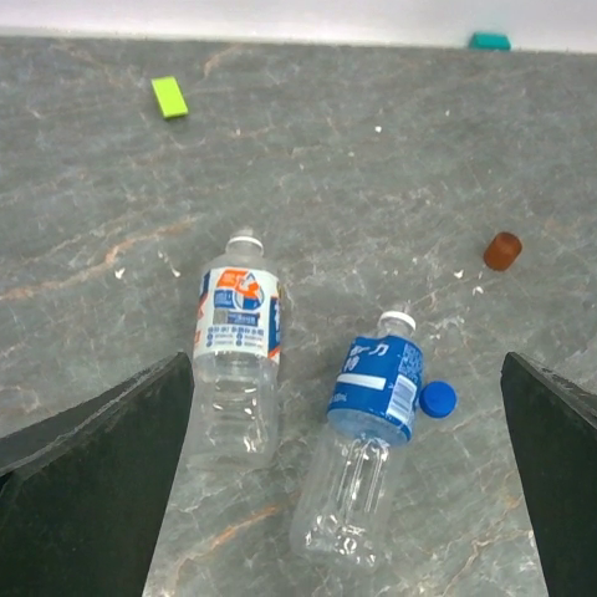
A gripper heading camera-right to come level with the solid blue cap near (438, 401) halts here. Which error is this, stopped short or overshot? stopped short
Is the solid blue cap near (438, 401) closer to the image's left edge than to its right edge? no
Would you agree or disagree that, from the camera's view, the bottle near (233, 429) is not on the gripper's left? disagree
